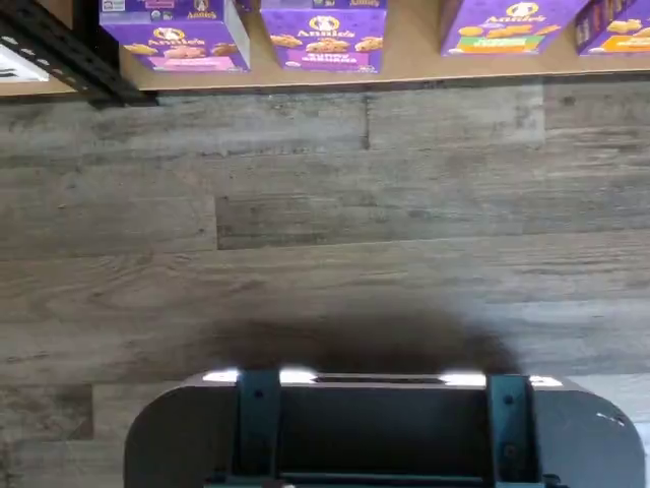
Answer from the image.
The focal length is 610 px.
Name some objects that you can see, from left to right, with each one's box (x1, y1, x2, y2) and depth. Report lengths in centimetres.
1. purple cracker box: [100, 0, 250, 72]; 71.3 cm
2. purple cracker box: [261, 0, 387, 73]; 73.0 cm
3. purple cracker box: [441, 0, 587, 56]; 75.4 cm
4. purple cracker box: [576, 0, 650, 55]; 77.7 cm

